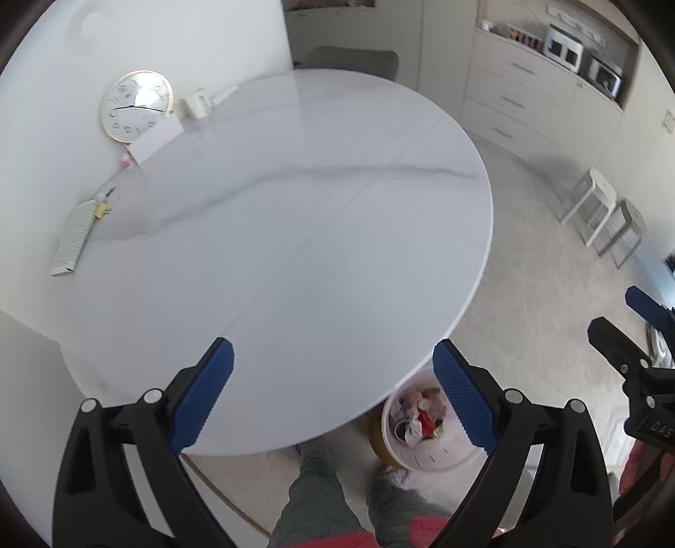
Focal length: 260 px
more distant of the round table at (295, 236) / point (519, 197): point (519, 197)
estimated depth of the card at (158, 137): 57.4 cm
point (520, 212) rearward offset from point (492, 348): 31.6 cm
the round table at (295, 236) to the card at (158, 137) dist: 62.1 cm
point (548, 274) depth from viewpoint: 104.5 cm
